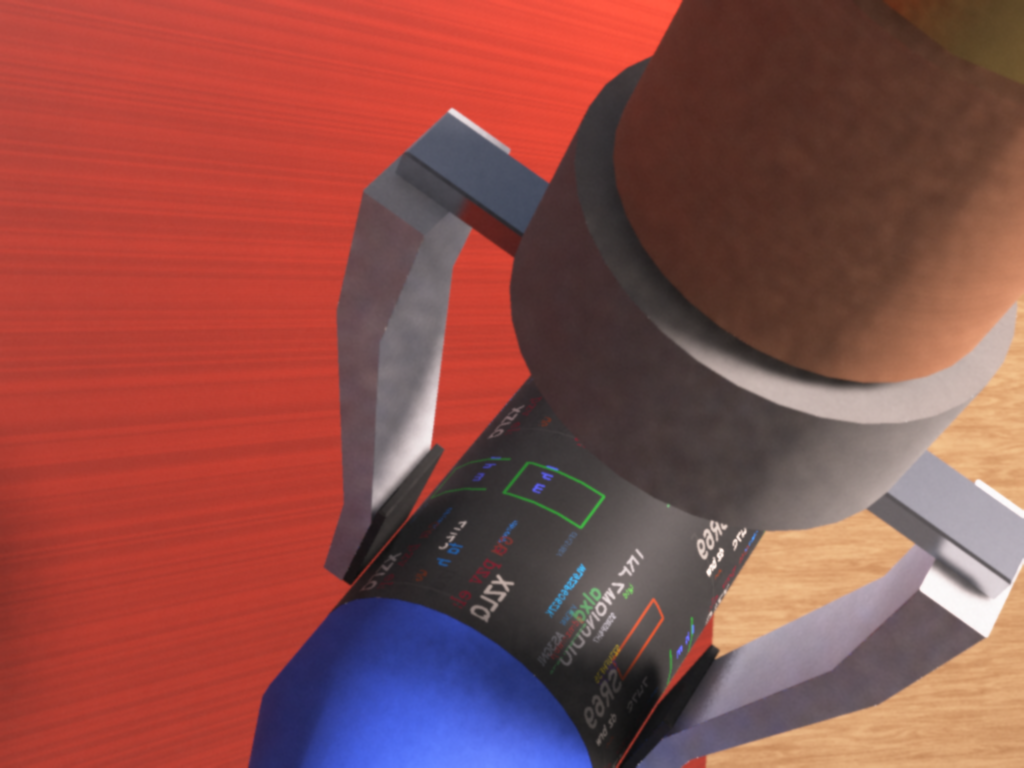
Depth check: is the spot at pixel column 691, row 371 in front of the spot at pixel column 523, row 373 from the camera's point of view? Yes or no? yes
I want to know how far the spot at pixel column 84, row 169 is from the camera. That's 0.605 m.
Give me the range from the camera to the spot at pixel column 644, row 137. Around 0.242 m.
